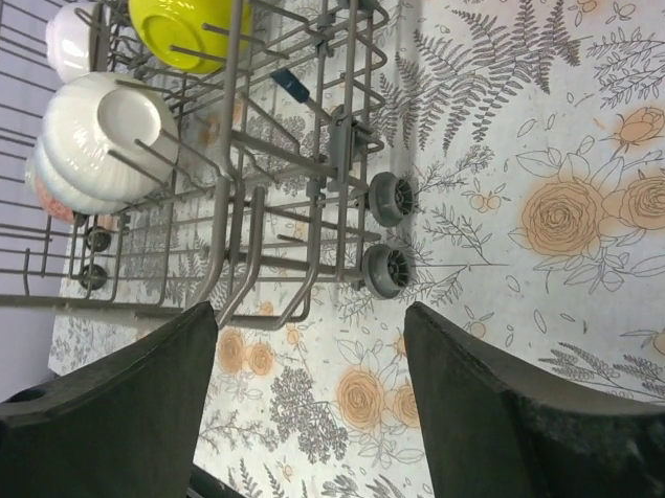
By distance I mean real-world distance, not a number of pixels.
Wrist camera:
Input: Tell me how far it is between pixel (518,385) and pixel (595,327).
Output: 181 mm
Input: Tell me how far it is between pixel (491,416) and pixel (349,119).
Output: 197 mm
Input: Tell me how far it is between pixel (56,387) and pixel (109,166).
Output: 339 mm
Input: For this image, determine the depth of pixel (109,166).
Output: 372 mm
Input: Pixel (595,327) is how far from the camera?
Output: 230 mm
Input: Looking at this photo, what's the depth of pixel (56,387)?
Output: 77 mm
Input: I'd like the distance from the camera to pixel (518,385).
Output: 79 mm
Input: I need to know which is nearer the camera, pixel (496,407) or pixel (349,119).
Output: Pixel (496,407)
